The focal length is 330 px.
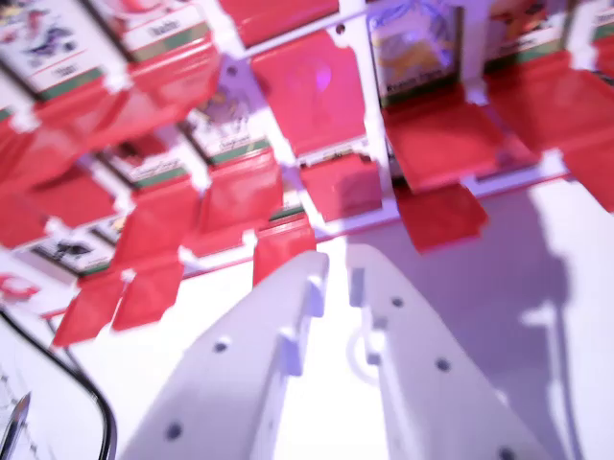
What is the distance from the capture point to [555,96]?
3.65 inches

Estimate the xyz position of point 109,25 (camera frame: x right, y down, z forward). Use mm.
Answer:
(-49, -48, 82)

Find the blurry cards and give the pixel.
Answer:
[408, 48]

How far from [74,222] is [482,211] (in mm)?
152

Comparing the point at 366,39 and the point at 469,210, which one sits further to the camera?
the point at 469,210

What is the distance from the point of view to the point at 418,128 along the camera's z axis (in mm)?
101

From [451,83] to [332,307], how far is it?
114 mm

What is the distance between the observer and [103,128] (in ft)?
0.230

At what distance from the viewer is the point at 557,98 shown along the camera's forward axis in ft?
0.301

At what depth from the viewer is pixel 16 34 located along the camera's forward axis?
0.081 meters

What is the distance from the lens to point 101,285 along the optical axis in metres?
0.162

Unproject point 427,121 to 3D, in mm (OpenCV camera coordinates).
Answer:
(36, -30, 102)

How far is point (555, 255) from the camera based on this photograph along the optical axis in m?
0.151

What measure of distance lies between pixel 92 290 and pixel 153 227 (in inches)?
3.16

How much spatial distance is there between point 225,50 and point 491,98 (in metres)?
0.077

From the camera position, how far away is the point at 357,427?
176 mm

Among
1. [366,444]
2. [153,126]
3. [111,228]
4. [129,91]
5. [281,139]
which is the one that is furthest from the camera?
[366,444]
